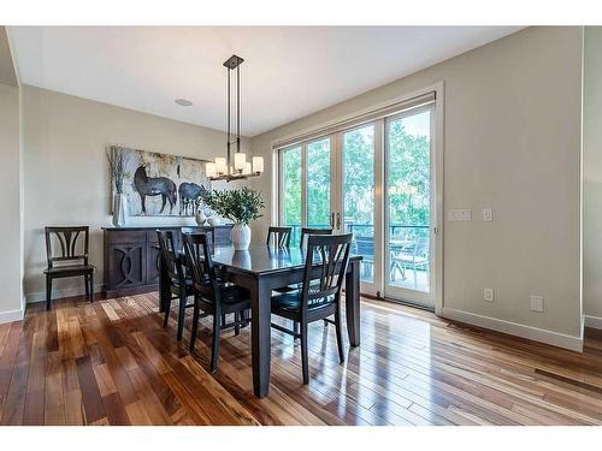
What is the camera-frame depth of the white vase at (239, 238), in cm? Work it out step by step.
Edges: (241, 223), (241, 250)
True size across the line of sight ≈ 26.9 cm
Size in pixels = 250 − 223 = 27 px
Focal length ≈ 280 px
Distance from the camera = focal length × true size ÷ size in pixels = 280 × 26.9 ÷ 27 = 279.0 cm
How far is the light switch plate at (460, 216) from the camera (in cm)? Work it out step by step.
Edges: (446, 215), (471, 215)
True size across the line of sight ≈ 25.5 cm
Size in pixels = 471 − 446 = 25 px
Distance from the camera = focal length × true size ÷ size in pixels = 280 × 25.5 ÷ 25 = 285.6 cm
